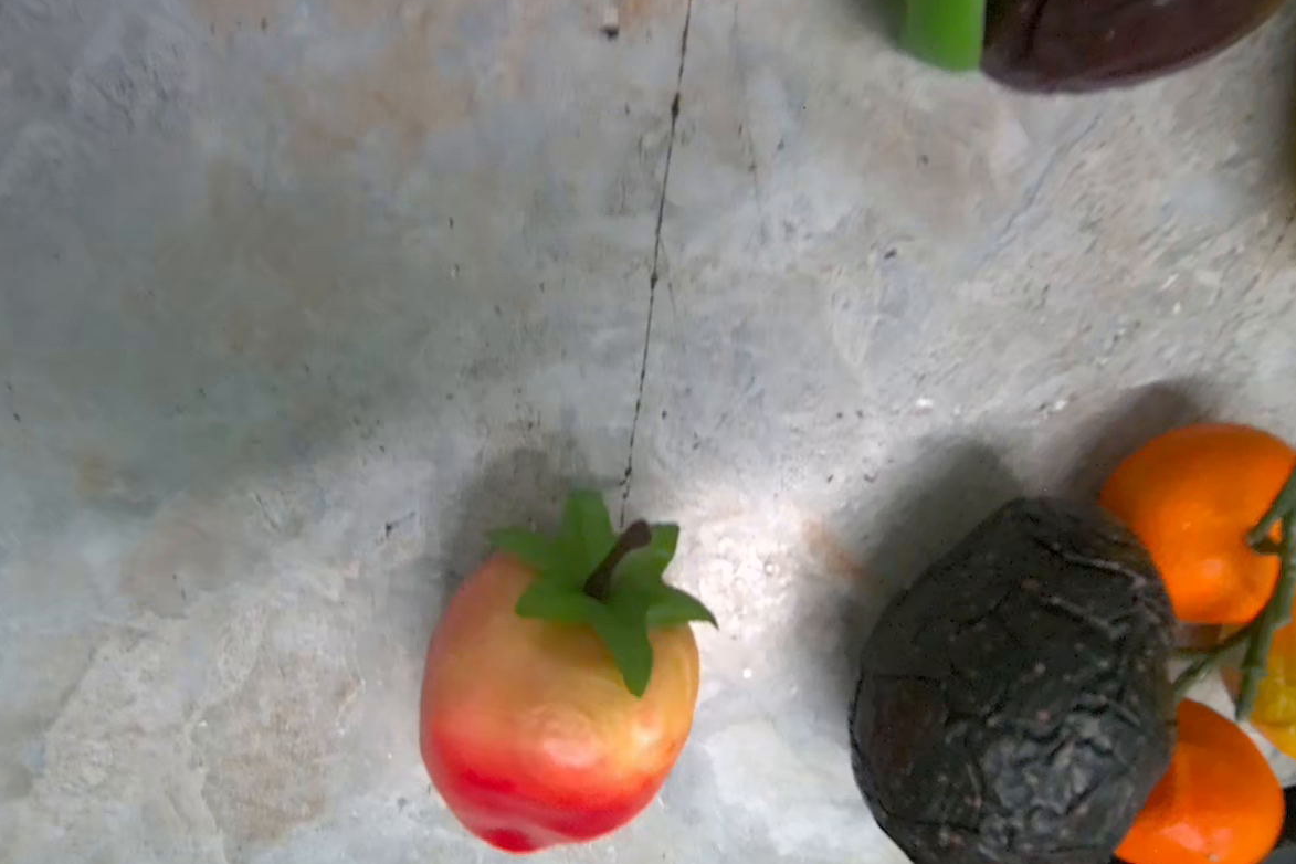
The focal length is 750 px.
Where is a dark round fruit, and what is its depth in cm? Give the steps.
Position in the image: (1015, 699)
Opposite edges: (887, 832), (1163, 587)
Apparent size = sqrt((1163 - 887)**2 + (832 - 587)**2) = 369 px
Actual size ~ 7.1 cm
Depth = focal length * actual size / apparent size = 750 * 7.1 / 369 = 14.4 cm
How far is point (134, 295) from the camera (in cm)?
16.3
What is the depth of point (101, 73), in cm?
15.2
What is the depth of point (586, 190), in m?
0.161
